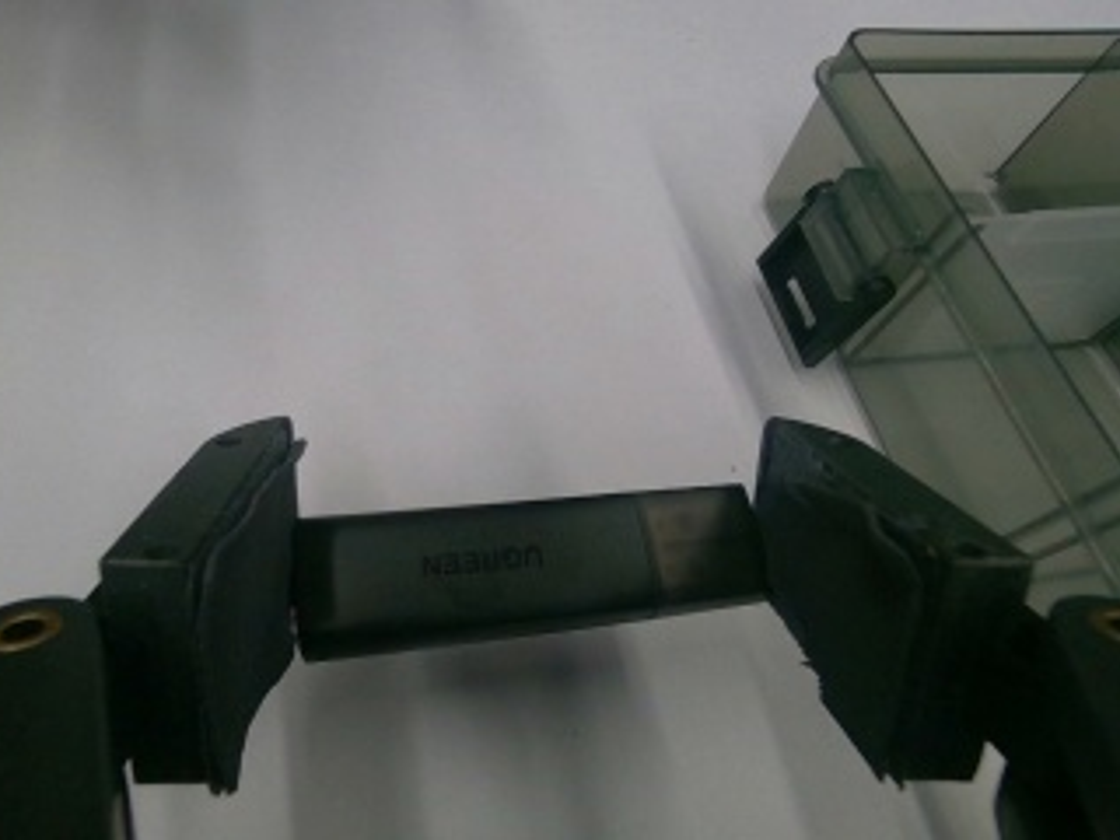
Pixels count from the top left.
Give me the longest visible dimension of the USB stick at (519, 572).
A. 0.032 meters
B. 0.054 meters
B.

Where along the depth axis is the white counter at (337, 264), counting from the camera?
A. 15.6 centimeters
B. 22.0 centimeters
A.

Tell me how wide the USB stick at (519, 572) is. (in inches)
0.6 inches

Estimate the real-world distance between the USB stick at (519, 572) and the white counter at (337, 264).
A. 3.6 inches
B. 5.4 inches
A.

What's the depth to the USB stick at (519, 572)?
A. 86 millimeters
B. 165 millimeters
A.

